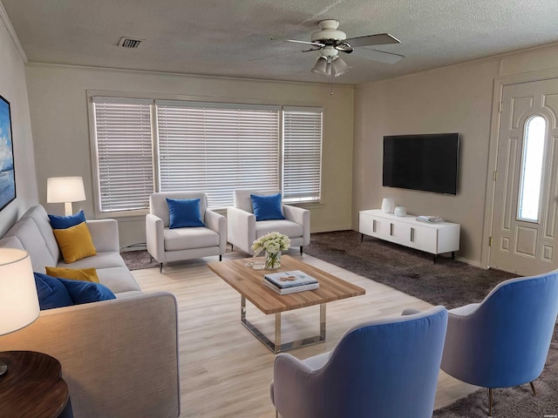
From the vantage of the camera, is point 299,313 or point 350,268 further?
point 350,268

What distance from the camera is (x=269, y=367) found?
9.46 feet

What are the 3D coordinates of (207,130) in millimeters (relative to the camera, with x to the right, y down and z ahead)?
(-1077, -1181, 6312)

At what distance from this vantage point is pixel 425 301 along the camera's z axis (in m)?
4.07

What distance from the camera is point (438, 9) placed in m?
3.20

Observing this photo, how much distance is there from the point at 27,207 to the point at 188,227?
182 centimetres

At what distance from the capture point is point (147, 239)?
5.36m

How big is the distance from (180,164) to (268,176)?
4.82 ft

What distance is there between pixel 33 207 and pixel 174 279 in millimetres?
1602

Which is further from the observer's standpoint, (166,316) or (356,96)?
(356,96)

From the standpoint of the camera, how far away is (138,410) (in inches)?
84.7

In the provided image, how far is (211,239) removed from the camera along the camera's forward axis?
5219 mm

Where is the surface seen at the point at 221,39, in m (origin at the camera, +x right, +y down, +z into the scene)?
(-0.55, -1.64, 4.07)

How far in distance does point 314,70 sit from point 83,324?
2.54 m

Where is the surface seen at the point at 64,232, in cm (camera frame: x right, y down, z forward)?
(-198, 21, 388)

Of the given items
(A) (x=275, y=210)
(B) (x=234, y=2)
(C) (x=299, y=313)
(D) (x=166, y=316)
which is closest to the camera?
(D) (x=166, y=316)

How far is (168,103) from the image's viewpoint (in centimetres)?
596

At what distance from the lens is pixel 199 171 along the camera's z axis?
634 centimetres

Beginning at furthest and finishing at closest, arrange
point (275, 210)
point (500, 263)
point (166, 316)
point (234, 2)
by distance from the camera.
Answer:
point (275, 210)
point (500, 263)
point (234, 2)
point (166, 316)

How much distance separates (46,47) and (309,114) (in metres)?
3.94

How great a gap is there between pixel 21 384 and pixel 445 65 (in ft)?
18.3

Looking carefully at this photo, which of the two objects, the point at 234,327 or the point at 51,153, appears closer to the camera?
the point at 234,327

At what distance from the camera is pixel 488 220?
16.9 ft
